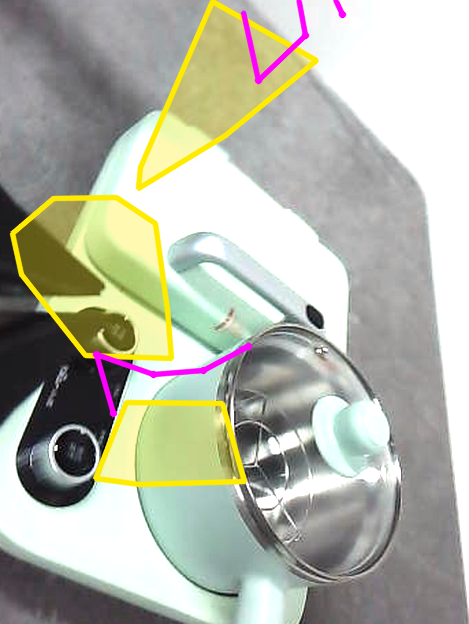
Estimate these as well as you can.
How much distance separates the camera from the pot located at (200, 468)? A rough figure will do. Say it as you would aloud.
three hundred forty-eight millimetres
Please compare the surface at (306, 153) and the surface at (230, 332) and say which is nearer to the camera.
the surface at (230, 332)
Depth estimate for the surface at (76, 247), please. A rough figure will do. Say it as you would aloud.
four hundred twenty-eight millimetres
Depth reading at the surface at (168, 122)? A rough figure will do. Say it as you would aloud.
five hundred millimetres
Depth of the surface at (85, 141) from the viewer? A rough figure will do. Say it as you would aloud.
five hundred forty-four millimetres
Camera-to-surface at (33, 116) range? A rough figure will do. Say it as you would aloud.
five hundred thirteen millimetres
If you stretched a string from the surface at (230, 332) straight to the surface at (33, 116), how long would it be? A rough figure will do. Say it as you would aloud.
two hundred forty-eight millimetres
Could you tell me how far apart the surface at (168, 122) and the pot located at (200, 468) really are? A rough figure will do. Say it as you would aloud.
two hundred eighty-eight millimetres
